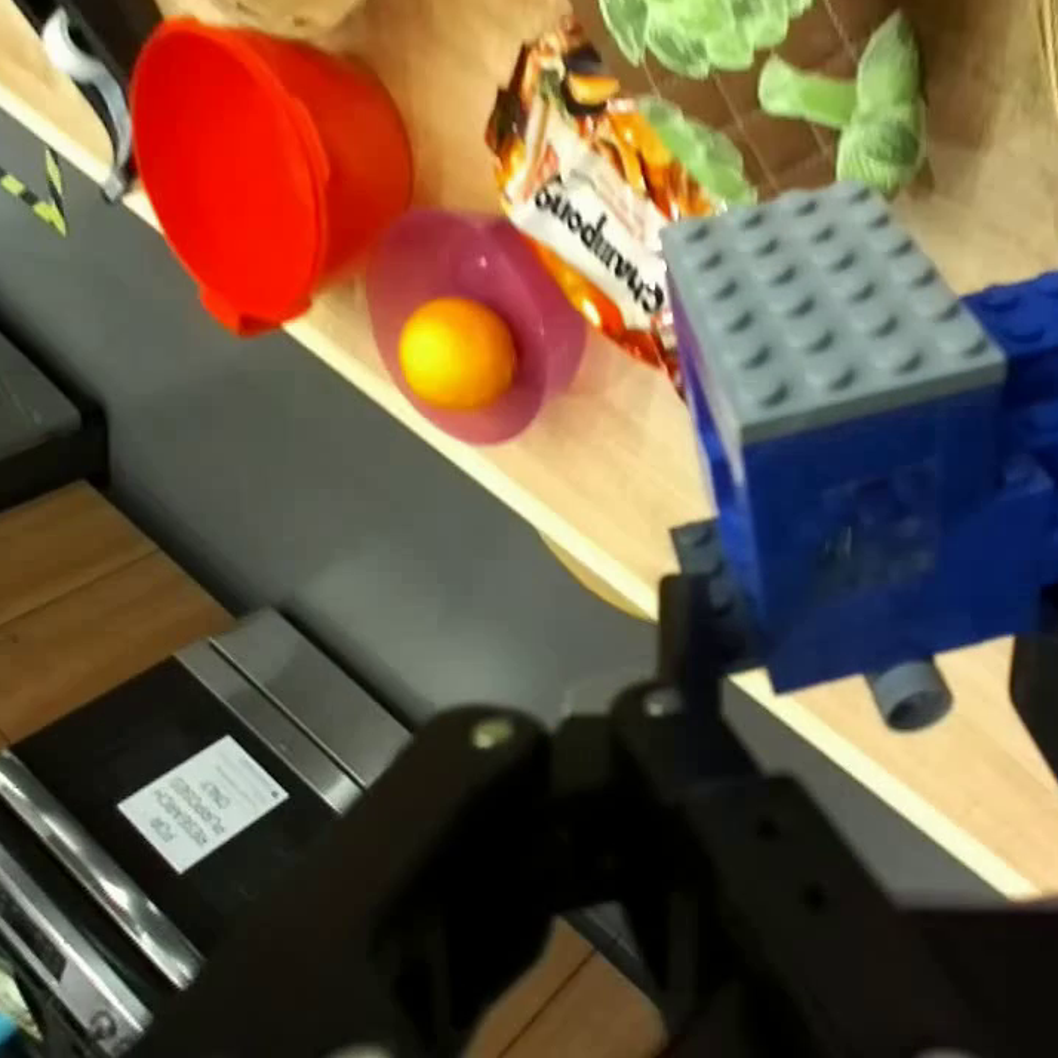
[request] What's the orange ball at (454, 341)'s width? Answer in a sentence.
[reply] The orange ball at (454, 341) has a width of 5.7 centimeters.
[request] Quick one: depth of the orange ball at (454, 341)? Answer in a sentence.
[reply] Looking through the camera, the orange ball at (454, 341) is about 52.8 centimeters away.
